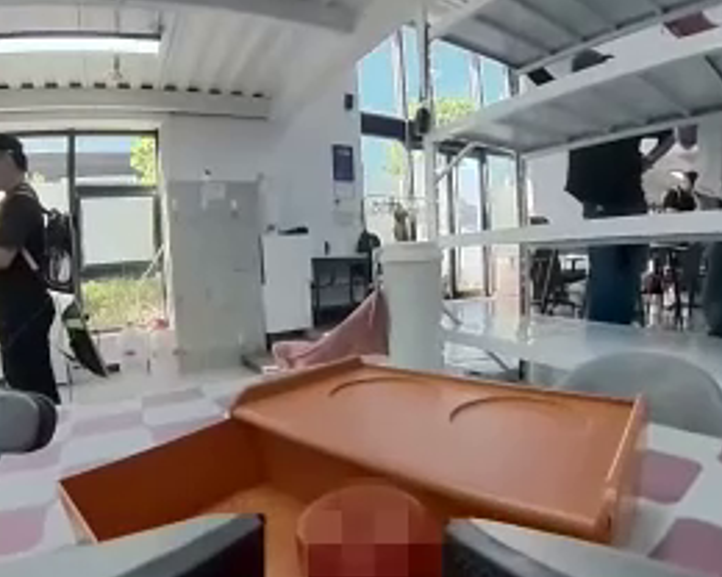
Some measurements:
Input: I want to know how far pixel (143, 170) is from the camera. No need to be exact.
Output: 427 cm from the camera.
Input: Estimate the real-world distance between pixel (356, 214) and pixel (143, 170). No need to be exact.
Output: Best guess: 258 cm.
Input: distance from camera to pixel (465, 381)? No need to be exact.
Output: It's 31 cm away.
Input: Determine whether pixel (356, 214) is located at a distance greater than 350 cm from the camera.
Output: Yes.
